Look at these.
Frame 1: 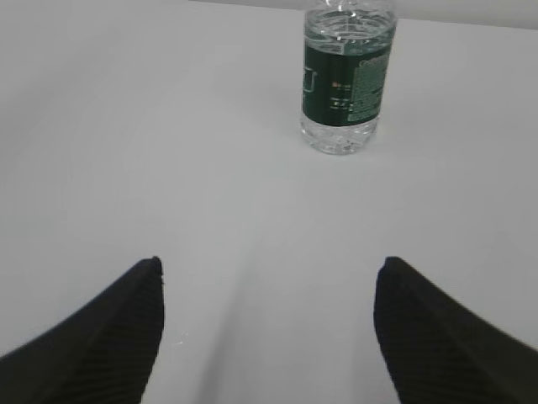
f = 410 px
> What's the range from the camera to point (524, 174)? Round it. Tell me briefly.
In camera coordinates, point (524, 174) has a depth of 11 inches.
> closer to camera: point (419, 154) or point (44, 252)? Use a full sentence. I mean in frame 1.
Looking at point (419, 154) and point (44, 252), what sits nearer the lens is point (44, 252).
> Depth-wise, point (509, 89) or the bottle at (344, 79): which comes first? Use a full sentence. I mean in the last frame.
Between point (509, 89) and the bottle at (344, 79), the lens is nearest to the bottle at (344, 79).
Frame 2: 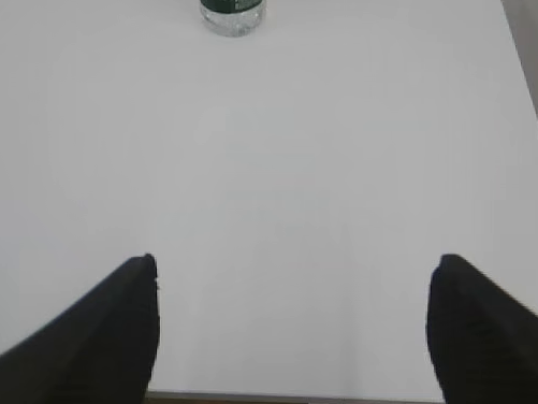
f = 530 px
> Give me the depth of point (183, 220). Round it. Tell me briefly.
The z-distance from the camera to point (183, 220) is 15 inches.
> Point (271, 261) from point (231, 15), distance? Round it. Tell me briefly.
The distance separating point (271, 261) and point (231, 15) is roughly 9 inches.
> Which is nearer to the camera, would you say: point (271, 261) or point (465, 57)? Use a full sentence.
Checking point (271, 261) against point (465, 57), the one with less depth is point (271, 261).
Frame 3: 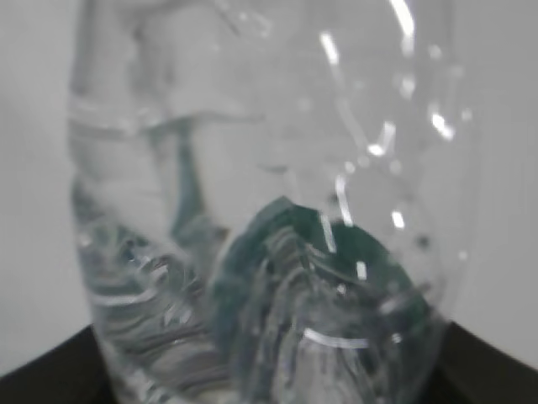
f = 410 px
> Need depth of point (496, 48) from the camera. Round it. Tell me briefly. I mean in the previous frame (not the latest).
The range from the camera to point (496, 48) is 19 inches.
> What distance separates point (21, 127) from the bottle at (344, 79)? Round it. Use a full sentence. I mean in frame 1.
The straight-line distance between point (21, 127) and the bottle at (344, 79) is 11 inches.
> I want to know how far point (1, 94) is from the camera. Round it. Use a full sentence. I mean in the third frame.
The distance between the camera and point (1, 94) comes out to 11 inches.
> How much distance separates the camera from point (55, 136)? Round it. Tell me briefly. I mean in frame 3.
Measured from the camera, point (55, 136) is 13 inches away.
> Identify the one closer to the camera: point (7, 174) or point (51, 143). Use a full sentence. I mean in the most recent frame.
Out of point (7, 174) and point (51, 143), closest to the camera is point (7, 174).
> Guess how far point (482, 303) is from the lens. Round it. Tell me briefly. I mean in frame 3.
The range from the camera to point (482, 303) is 12 inches.
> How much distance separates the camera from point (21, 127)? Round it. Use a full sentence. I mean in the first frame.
The distance between the camera and point (21, 127) comes out to 14 inches.
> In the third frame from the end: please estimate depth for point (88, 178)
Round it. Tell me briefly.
Measured from the camera, point (88, 178) is 12 inches away.
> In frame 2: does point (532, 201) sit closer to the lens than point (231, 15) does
yes
